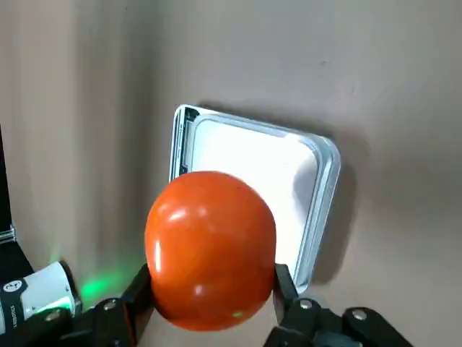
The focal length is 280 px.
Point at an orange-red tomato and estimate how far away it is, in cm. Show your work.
Position in the image: (211, 233)
Edge pixels: (210, 172), (210, 330)
Size in the image = 330 − 172 = 158 px
Actual size ≈ 7.8 cm
Distance = focal length × actual size / size in the image = 280 × 7.8 / 158 = 13.8 cm
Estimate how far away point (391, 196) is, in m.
0.210
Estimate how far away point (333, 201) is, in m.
0.240
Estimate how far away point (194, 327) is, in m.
0.135
